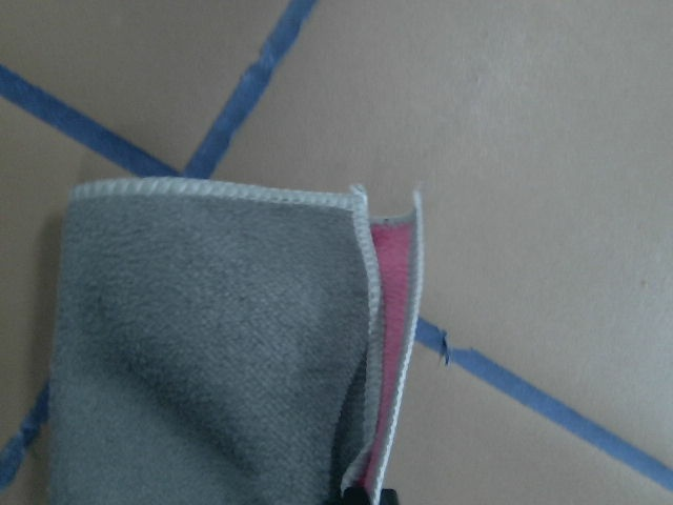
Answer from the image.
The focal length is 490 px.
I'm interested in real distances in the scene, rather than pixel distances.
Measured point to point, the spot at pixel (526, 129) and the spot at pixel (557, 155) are 20 millimetres apart.
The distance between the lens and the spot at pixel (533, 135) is 225 millimetres.
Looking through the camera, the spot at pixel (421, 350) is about 216 millimetres away.
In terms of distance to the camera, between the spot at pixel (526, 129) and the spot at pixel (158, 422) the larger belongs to the spot at pixel (526, 129).
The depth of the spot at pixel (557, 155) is 228 millimetres.
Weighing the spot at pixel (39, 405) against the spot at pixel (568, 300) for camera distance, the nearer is the spot at pixel (39, 405).
